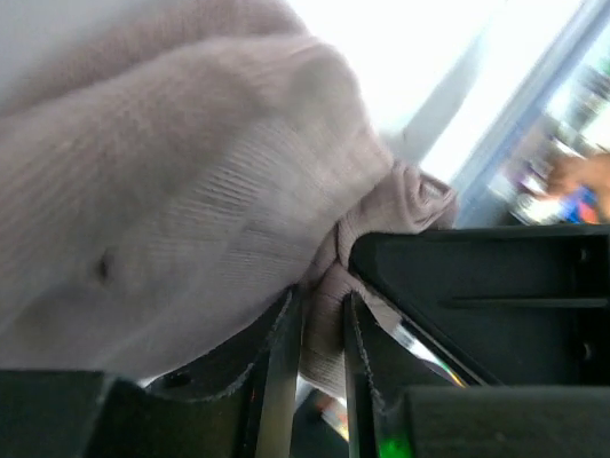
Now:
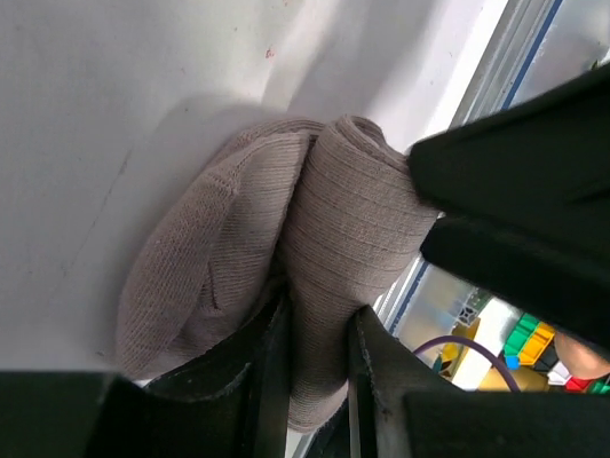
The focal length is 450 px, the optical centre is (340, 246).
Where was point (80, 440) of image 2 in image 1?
on the gripper
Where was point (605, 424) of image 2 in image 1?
on the gripper
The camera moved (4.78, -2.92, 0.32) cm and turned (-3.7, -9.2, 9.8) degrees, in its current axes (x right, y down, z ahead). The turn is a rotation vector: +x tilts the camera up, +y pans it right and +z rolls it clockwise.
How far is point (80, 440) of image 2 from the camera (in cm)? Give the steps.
Same point in image 1: it moves with the camera, so can't triangulate
Estimated depth: about 3.1 cm
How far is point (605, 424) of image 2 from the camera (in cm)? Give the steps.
Same point in image 1: it moves with the camera, so can't triangulate
Estimated depth: about 3.2 cm
